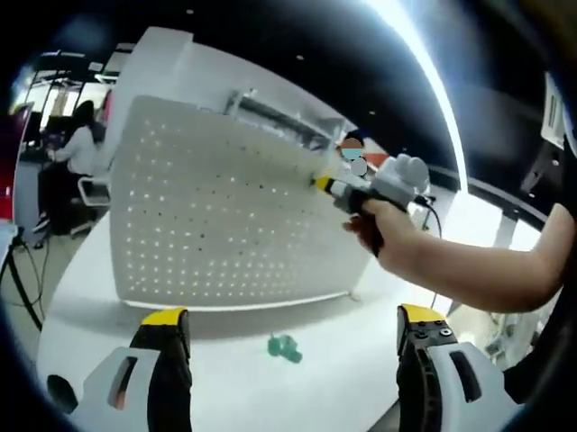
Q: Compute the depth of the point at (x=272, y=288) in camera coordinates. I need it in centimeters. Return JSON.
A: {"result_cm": 42.8}
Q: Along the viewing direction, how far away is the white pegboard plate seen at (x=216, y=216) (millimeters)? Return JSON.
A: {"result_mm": 296}
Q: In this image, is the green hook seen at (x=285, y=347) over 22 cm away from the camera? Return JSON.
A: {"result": true}
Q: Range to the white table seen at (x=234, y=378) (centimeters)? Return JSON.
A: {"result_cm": 22.6}
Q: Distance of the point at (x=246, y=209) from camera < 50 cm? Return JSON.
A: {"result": true}
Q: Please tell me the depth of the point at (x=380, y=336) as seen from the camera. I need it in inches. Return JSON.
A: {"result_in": 17.2}
